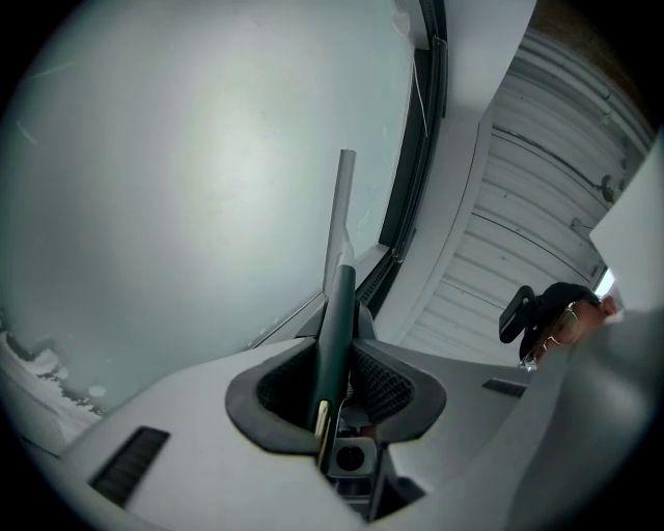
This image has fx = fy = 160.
What's the depth of the spot at pixel (x=419, y=171) in this frame? Answer: 15.9 in
Report the point-to-point distance between the spot at pixel (x=335, y=314) and the spot at pixel (x=471, y=241). Answer: 63.4 in
camera to the spot at pixel (x=335, y=314) distance pls Answer: 4.0 in
what is the distance from camera to the spot at pixel (x=410, y=315) minus the distance to the spot at pixel (x=326, y=148) Answer: 52.7 in
The spot at pixel (x=471, y=241) or the spot at pixel (x=285, y=213): which one is nearer the camera? Answer: The spot at pixel (x=285, y=213)
Quick one: depth of the spot at pixel (x=256, y=250)? Answer: 7.0 in
How far is the spot at pixel (x=419, y=171) to the spot at pixel (x=256, y=250)? Answer: 19.4 in
